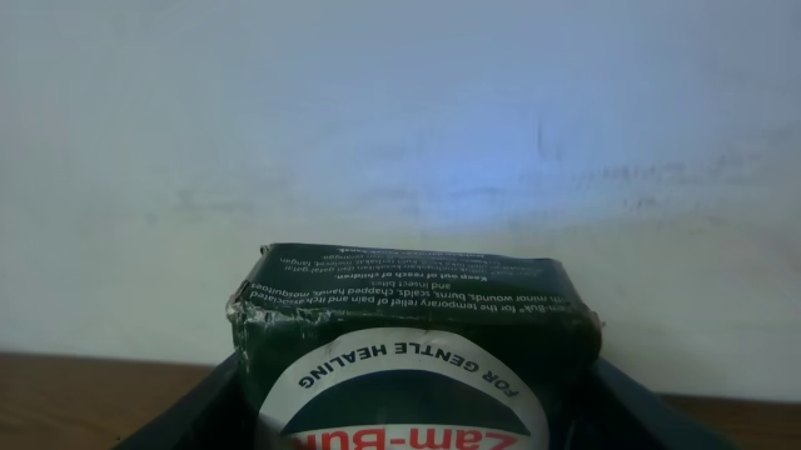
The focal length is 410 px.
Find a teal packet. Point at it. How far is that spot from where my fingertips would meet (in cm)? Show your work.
Where the fingertips would meet: pixel (395, 372), depth ~ 9.5 cm
Teal packet: pixel (413, 349), depth ~ 6.4 cm
Ahead = object depth - fingertip depth = 6.4 - 9.5 = -3.1 cm
Right of the fingertips ~ 0.3 cm
Down from the fingertips ~ -1.5 cm
Total distance = sqrt(ahead**2 + right**2 + down**2) = sqrt((-3.1)**2 + 0.3**2 + (-1.5)**2) = 3.5 cm
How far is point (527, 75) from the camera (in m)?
0.164
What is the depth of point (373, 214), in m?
0.216
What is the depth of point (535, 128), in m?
0.175
